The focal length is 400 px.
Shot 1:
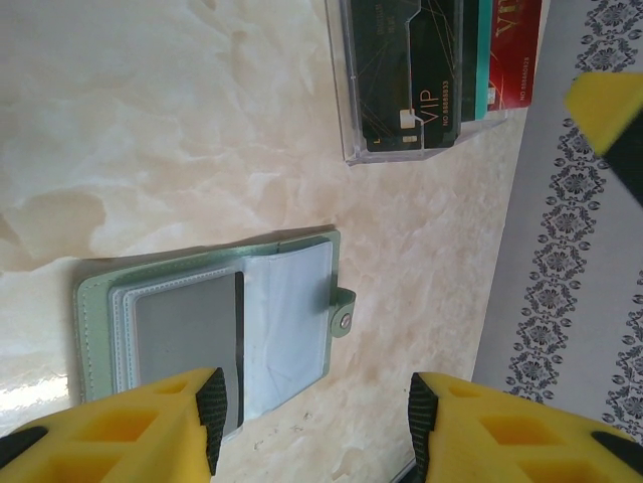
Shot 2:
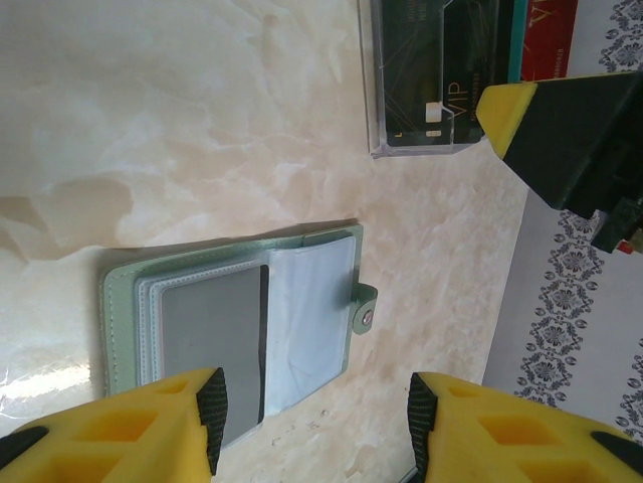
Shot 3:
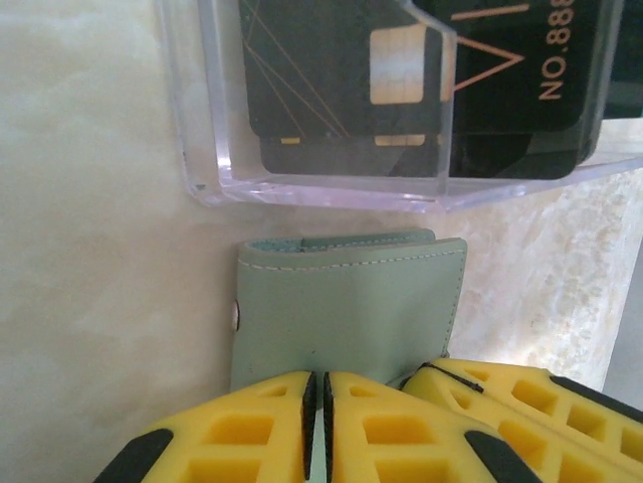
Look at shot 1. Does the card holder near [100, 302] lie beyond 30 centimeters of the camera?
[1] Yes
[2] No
[2] No
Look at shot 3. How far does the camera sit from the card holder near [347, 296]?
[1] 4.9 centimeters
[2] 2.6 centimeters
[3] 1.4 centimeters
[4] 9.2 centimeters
[4] 9.2 centimeters
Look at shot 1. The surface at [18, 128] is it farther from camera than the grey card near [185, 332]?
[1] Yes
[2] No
[2] No
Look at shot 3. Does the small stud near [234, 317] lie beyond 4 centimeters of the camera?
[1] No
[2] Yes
[2] Yes
